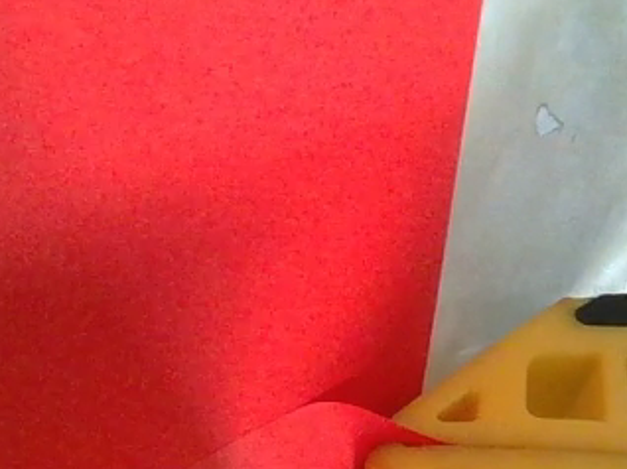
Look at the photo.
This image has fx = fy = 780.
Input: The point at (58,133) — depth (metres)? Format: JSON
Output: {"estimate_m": 0.066}
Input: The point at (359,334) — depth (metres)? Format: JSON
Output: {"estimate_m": 0.108}
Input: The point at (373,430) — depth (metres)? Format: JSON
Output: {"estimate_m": 0.110}
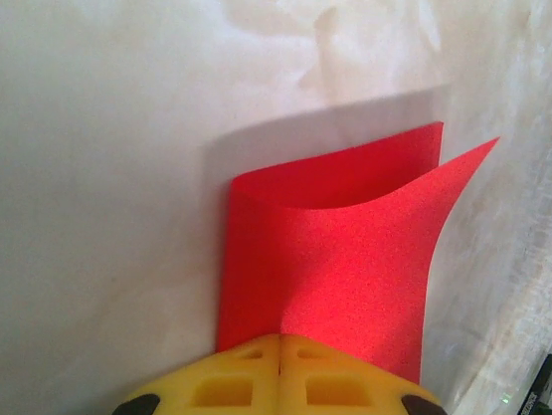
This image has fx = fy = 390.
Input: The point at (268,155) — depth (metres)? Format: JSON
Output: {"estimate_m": 0.080}
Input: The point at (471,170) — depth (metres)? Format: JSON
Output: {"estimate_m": 0.160}
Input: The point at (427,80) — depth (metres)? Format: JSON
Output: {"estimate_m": 0.119}
